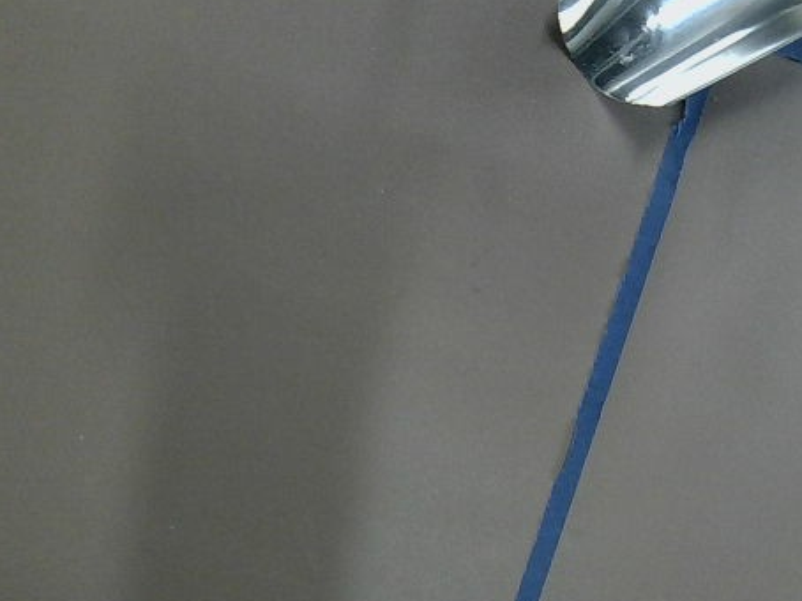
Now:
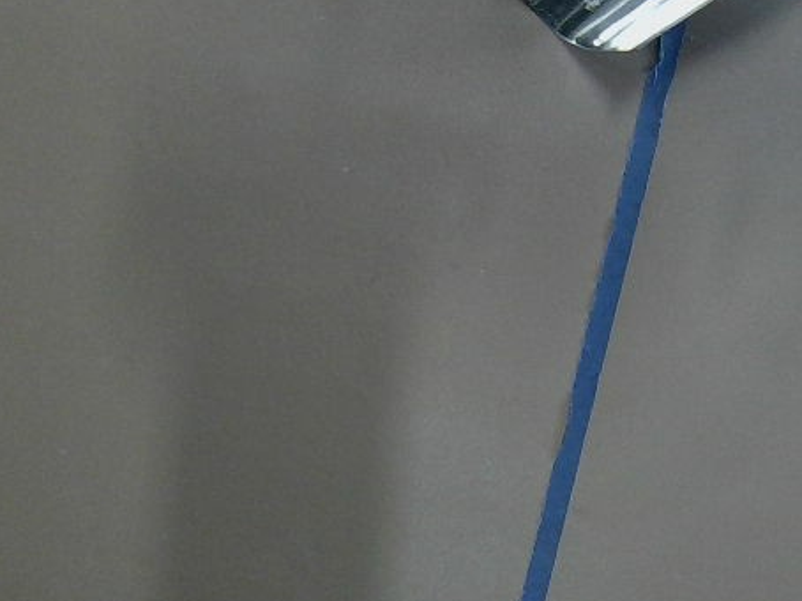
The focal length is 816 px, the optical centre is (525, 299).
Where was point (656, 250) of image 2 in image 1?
[666, 291]
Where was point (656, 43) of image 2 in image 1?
[682, 102]
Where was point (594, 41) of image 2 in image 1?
[626, 96]
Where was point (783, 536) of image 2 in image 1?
[762, 569]
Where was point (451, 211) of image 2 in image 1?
[478, 239]
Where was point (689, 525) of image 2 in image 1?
[676, 553]
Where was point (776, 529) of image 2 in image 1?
[756, 562]
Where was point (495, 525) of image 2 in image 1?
[493, 540]
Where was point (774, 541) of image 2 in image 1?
[753, 574]
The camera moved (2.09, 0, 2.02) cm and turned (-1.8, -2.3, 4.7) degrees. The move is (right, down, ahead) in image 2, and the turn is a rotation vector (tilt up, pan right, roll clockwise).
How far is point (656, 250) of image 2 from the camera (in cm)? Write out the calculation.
Match in image 1: (666, 291)
Lens distortion: small
Corrected for the turn = (666, 291) rotated by (1.8, 2.3, -4.7) degrees = (698, 252)
Parallax in x = 698 − 656 = 42 px
Pixels from centre = 698 − 525 = 173 px
Depth = (focal length × move right − pixels from centre × move ahead) ÷ parallax = (816 × 2.09 − 173 × 2.02) ÷ 42 = (1705.44 − 349.46) ÷ 42 = 1355.98 ÷ 42 = 32.3 cm
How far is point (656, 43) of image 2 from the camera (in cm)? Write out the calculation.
Match in image 1: (682, 102)
Lens distortion: small
Corrected for the turn = (682, 102) rotated by (1.8, 2.3, -4.7) degrees = (700, 59)
Parallax in x = 700 − 656 = 44 px
Pixels from centre = 700 − 525 = 175 px
Depth = (focal length × move right − pixels from centre × move ahead) ÷ parallax = (816 × 2.09 − 175 × 2.02) ÷ 44 = (1705.44 − 353.5) ÷ 44 = 1351.94 ÷ 44 = 30.7 cm
